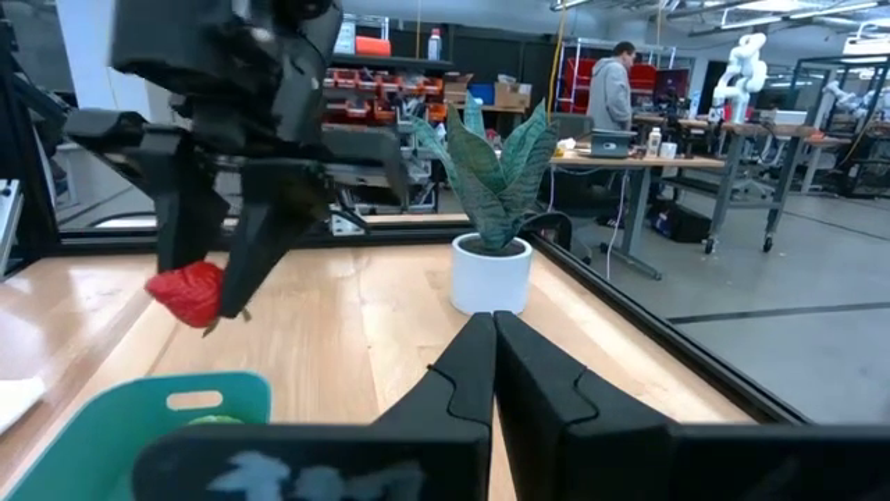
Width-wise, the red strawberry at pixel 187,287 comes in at 2.9 cm.
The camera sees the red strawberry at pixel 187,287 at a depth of 21.4 cm.
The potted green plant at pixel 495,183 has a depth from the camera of 46.3 cm.
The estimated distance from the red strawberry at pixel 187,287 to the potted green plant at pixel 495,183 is 31.7 cm.
